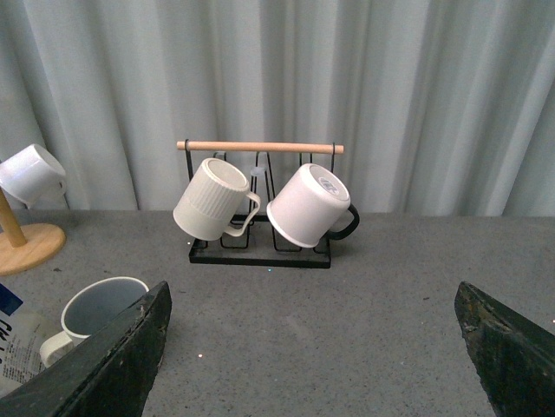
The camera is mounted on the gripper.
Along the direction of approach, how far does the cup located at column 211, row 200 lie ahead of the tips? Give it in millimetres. 338 mm.
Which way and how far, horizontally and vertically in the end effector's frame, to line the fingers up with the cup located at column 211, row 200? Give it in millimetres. 100 mm to the left, 150 mm down.
